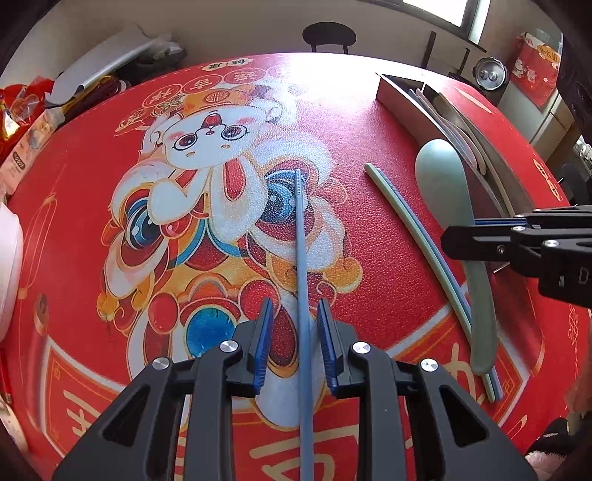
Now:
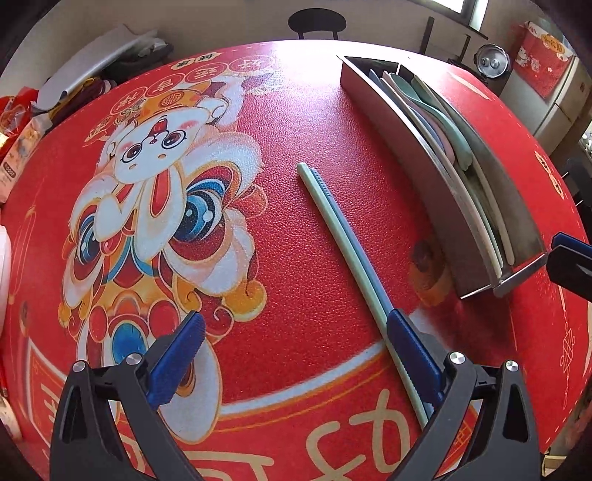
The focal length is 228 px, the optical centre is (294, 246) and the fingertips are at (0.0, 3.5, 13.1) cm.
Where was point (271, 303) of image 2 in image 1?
[367, 275]
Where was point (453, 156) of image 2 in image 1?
[476, 164]
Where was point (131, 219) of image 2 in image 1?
[202, 202]
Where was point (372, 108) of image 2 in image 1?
[410, 121]
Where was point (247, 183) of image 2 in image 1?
[324, 176]
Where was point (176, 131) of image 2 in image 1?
[234, 125]
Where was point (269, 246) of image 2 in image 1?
[357, 228]
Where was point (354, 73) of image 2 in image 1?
[395, 90]
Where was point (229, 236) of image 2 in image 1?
[319, 220]
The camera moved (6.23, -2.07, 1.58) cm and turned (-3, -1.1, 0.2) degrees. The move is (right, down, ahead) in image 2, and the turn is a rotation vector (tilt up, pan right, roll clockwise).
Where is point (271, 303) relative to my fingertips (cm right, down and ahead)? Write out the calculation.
Same point in image 1: (367, 275)
Lens distortion: small
Without the rotation = (367, 275) rotated by (3, 1.1, -0.2) degrees = (372, 263)
Parallax in x = 372 - 271 = 101 px
Pixels from centre = 372 - 294 = 78 px
Depth = (focal length * move right - pixels from centre * move ahead) / parallax = (228 * 6.23 - 78 * 1.58) / 101 = (1420.44 - 123.24) / 101 = 1297.2 / 101 = 12.8 cm
Right of the camera = (x - centre x) * depth / focal length = (271 - 294) * 12.8 / 228 = -1.3 cm
Down from the camera = (y - centre y) * depth / focal length = (303 - 246) * 12.8 / 228 = 3.2 cm
Offset = (right, down, depth) - fingertips = (-1.3, 3.2, 12.8) - (0.0, 3.5, 13.1) = (-1.3, -0.3, -0.3) cm
Between the fingers? yes
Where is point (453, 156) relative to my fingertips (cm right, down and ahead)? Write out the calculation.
Same point in image 1: (476, 164)
Lens distortion: too large to triangulate
Depth by eye ~ 15.8 cm
Right of the camera ~ 14.5 cm
Down from the camera ~ -8.2 cm
Offset = (right, down, depth) - fingertips = (14.5, -8.2, 15.8) - (0.0, 3.5, 13.1) = (14.5, -11.7, 2.7) cm
Between the fingers? no
